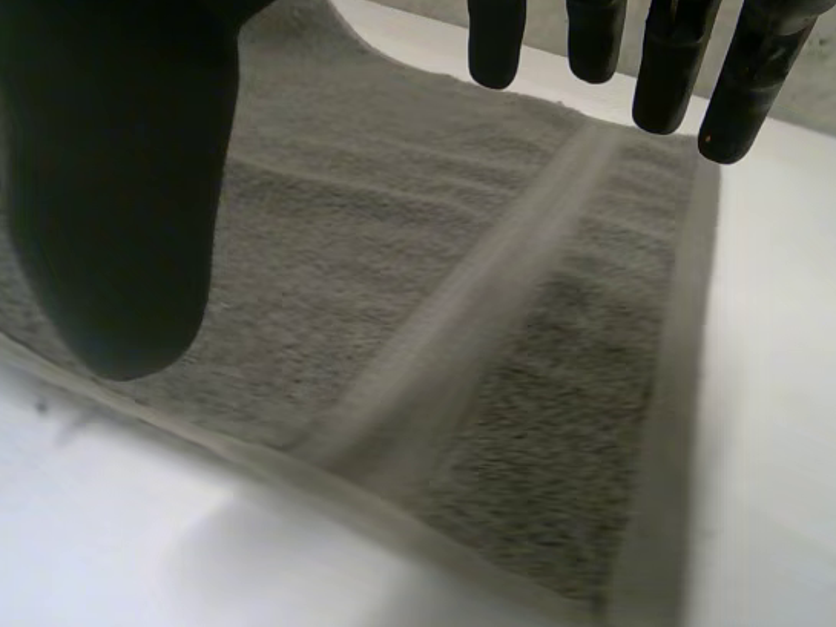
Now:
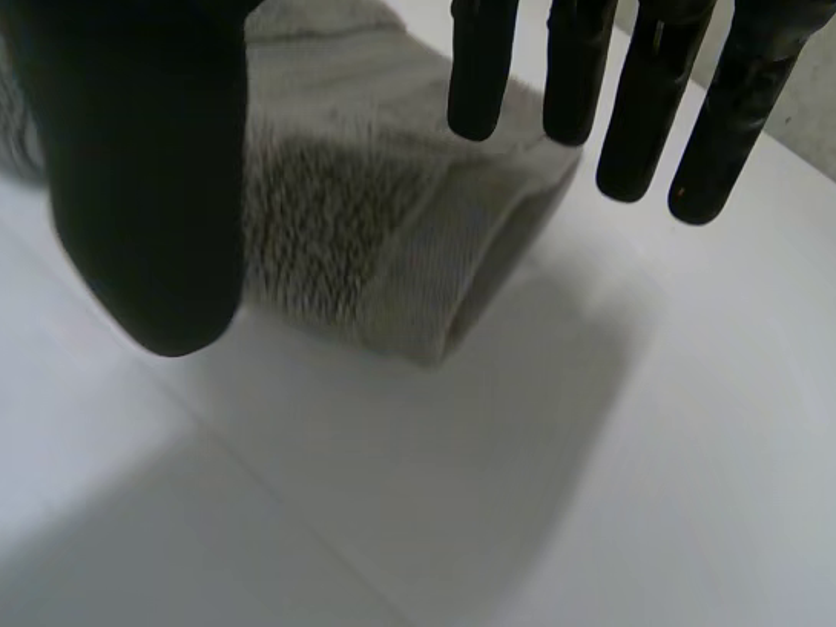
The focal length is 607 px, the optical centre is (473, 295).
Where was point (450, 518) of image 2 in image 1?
out of view
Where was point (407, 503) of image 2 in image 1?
out of view
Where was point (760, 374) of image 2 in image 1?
out of view
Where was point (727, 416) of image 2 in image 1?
out of view
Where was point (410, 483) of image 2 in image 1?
out of view
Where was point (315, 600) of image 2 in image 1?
out of view
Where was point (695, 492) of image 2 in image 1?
out of view
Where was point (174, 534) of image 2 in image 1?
out of view
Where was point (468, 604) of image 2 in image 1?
out of view
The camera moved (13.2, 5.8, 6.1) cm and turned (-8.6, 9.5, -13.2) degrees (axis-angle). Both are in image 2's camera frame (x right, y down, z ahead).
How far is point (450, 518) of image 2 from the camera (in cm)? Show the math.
In image 1: out of view, so can't triangulate
Estimated depth: about 18.0 cm
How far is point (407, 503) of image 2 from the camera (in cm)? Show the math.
In image 1: out of view, so can't triangulate
Estimated depth: about 17.8 cm
